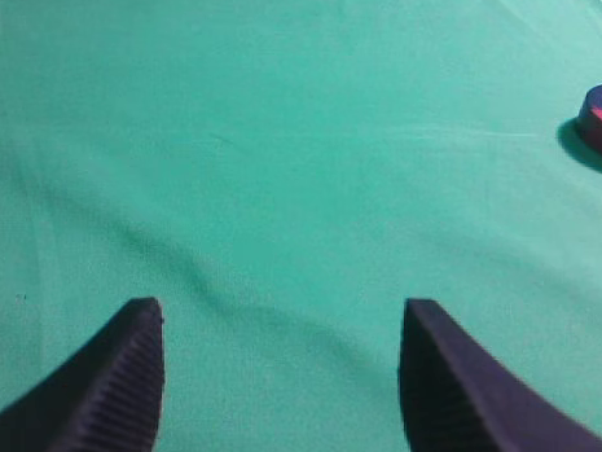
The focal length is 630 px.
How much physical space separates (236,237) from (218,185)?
36mm

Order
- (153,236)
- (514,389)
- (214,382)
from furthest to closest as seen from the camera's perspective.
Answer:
(153,236) → (214,382) → (514,389)

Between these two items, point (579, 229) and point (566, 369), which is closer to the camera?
point (566, 369)

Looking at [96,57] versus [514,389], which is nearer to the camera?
[514,389]

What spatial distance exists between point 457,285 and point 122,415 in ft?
0.656

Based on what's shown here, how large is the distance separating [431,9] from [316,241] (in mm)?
257

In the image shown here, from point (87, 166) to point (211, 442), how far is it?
0.516ft

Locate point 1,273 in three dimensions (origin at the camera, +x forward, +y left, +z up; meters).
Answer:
(0.258, 0.122, -0.019)

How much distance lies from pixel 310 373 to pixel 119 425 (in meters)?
0.148

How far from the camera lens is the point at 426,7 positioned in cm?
46.4

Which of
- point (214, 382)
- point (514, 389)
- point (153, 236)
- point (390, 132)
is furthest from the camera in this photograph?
point (390, 132)

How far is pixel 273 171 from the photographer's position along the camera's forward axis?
31.9 centimetres

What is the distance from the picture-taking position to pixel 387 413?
229mm

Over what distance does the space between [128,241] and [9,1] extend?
0.842 ft

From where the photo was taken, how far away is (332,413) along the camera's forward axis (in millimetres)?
227

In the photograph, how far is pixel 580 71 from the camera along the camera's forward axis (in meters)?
0.412

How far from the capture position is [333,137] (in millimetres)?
343

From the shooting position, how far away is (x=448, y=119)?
1.187ft

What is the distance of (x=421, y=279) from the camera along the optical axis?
0.275m

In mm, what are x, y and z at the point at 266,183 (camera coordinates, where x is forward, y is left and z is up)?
(312, 17, 21)

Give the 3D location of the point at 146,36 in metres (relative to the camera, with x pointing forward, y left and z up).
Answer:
(0.409, 0.101, 0.124)

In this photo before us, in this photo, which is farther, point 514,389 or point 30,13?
point 30,13

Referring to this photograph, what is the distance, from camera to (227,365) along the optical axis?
0.237m
